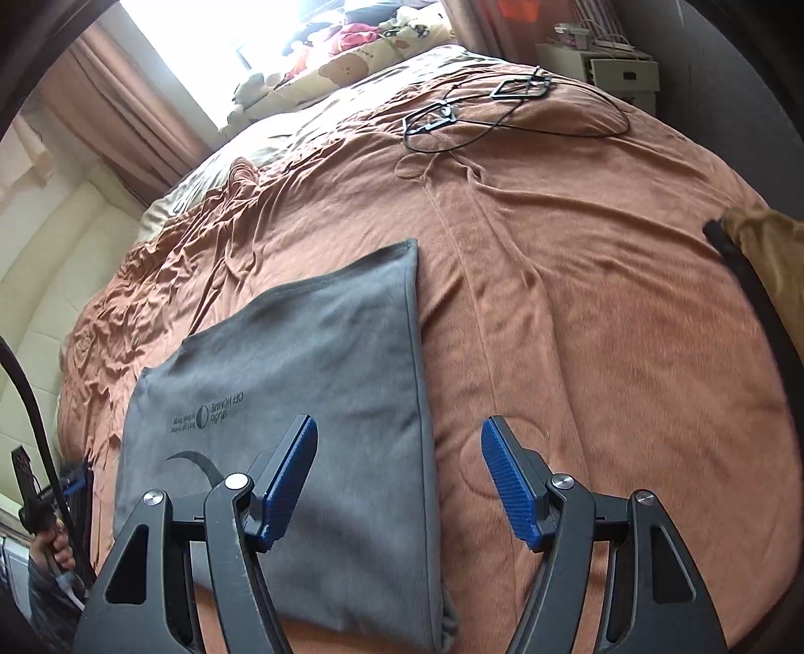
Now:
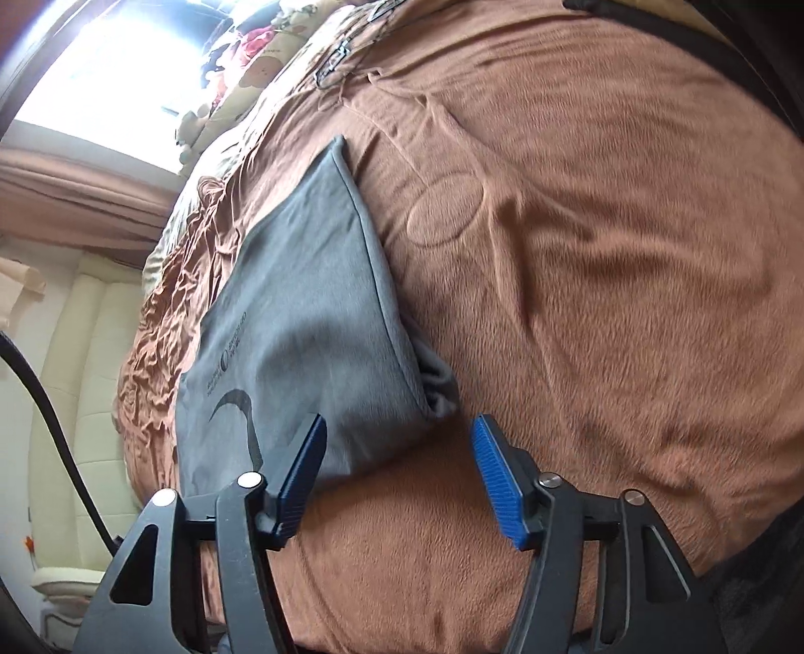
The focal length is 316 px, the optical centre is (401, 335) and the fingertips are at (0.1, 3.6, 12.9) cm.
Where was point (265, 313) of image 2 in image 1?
[271, 425]
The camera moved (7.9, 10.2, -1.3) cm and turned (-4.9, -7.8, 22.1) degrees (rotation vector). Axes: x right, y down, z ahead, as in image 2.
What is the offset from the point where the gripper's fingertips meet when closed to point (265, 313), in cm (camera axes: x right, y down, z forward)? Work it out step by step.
In image 1: (271, 425)
Lens distortion: too large to triangulate
Depth by eye ≈ 27.6 cm
Right of the camera ≈ -12.7 cm
Down from the camera ≈ -2.1 cm
From the fingertips = (right, down, depth) − fingertips = (-12.7, -2.1, 27.6) − (0.1, 3.6, 12.9) = (-12.8, -5.7, 14.7) cm
Would closing now pinch that exact spot? no
